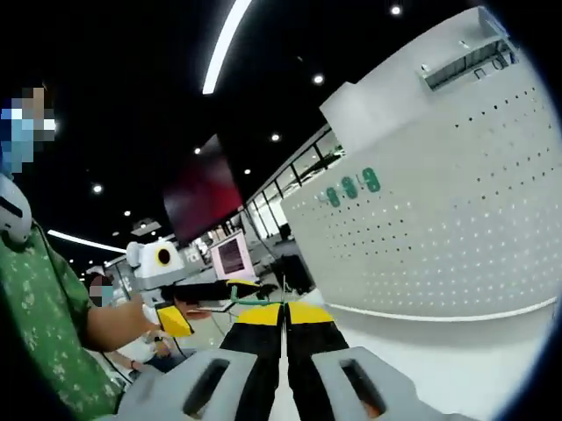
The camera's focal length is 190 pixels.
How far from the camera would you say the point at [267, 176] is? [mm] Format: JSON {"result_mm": 5488}
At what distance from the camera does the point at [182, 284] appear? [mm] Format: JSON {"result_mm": 230}
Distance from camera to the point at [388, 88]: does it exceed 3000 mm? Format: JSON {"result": false}
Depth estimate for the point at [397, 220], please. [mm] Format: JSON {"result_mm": 276}
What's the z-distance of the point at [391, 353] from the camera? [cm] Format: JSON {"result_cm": 23.7}
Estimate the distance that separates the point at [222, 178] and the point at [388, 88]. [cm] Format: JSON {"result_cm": 262.8}
